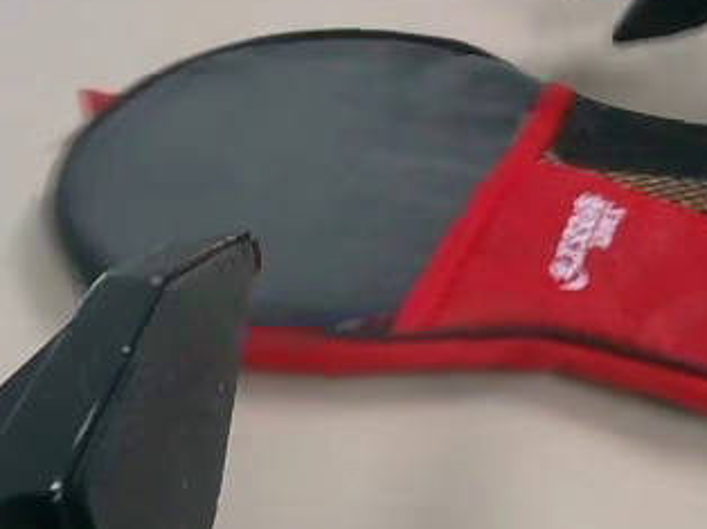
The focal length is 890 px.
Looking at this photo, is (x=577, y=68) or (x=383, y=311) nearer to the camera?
(x=383, y=311)

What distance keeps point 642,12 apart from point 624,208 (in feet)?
0.26

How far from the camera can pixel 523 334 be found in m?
0.24

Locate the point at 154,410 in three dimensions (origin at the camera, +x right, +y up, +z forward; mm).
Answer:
(-16, -11, 74)

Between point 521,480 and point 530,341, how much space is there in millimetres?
39

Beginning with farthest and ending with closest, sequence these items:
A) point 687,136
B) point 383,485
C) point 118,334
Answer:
point 687,136
point 383,485
point 118,334

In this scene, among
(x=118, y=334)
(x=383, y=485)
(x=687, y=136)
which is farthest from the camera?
(x=687, y=136)

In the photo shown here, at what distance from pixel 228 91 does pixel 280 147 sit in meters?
0.05

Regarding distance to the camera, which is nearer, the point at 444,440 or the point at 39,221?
the point at 444,440

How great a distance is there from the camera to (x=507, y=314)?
24.7 cm

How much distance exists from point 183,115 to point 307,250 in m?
0.10

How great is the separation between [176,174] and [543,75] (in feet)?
0.52

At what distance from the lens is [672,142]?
29.9 cm

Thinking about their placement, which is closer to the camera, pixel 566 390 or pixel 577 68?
pixel 566 390

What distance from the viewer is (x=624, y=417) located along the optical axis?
0.748 feet

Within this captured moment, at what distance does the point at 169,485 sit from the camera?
77mm

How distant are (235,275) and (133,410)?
0.03 metres

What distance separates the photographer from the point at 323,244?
0.923ft

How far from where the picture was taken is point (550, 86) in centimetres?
33.8

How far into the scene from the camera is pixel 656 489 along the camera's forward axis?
20.9 centimetres

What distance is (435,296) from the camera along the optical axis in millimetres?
257

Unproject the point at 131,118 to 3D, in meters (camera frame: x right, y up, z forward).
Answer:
(-0.085, 0.058, 0.356)

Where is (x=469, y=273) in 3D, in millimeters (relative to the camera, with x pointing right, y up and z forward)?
(35, -2, 262)
